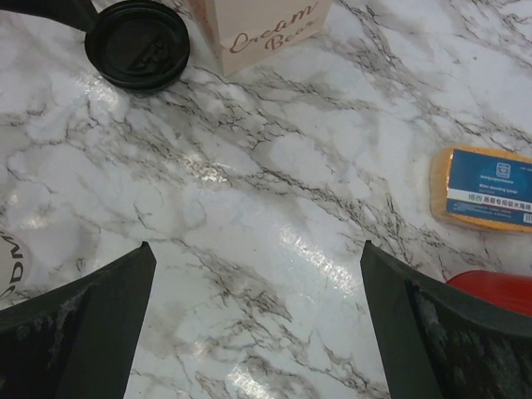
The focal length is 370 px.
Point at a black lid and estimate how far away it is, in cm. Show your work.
Position in the image: (138, 41)
Edges: (86, 46), (189, 46)
Size in pixels = 189 - 86 = 103 px
Real size ≈ 9.6 cm
Depth = focal length · real size / size in pixels = 370 · 9.6 / 103 = 34.5 cm
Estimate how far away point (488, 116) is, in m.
0.38
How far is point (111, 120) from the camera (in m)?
0.36
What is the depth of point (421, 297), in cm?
9.2
